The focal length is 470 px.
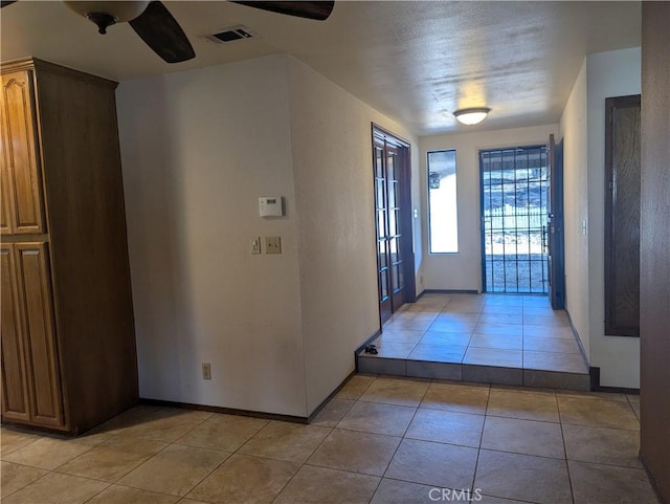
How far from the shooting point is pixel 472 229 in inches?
249

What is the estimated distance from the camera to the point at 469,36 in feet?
8.48

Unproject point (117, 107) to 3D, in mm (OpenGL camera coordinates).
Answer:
(-1498, 996, -3236)

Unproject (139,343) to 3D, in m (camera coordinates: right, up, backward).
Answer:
(-1.41, -0.66, -3.38)

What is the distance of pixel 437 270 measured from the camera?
21.5ft

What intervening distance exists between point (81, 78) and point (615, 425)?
152 inches

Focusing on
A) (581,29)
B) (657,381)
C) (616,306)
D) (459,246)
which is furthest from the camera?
(459,246)

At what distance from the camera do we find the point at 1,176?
9.36 feet

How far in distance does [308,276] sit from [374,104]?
200cm

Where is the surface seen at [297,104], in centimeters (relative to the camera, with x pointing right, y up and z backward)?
(-23, 92, -293)

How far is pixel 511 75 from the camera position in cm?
343

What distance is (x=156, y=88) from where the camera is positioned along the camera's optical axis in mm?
3125

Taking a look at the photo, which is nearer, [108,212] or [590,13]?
[590,13]

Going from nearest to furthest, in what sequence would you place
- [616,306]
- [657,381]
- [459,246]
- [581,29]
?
[657,381], [581,29], [616,306], [459,246]

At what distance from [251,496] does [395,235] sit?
11.8 ft

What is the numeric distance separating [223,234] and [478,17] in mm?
1923

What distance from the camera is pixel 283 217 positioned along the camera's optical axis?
9.49 feet

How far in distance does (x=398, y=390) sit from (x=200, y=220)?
6.07 ft

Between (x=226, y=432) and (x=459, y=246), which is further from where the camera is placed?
(x=459, y=246)

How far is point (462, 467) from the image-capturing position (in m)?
2.38

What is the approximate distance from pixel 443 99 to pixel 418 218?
7.74ft

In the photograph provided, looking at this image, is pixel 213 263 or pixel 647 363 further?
pixel 213 263

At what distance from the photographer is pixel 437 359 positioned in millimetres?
3641
